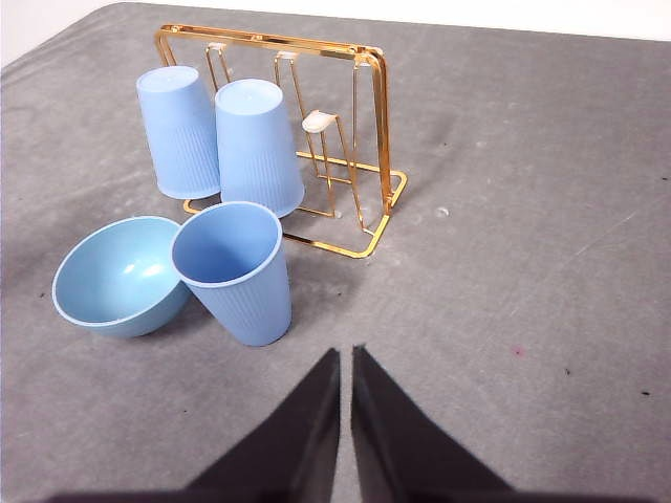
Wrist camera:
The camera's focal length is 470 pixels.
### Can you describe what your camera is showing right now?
A gold wire rack holding two upside-down light blue cups stands on a dark grey surface, with a blue cup and a light blue bowl in front of it and dark gripper fingers at the bottom edge.

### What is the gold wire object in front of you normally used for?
It is normally used for holding cups upside down so they can drain or be stored.

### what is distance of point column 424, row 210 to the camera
The z-distance from the camera to point column 424, row 210 is 48.4cm.

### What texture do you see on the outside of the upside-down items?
Fine vertical ridges

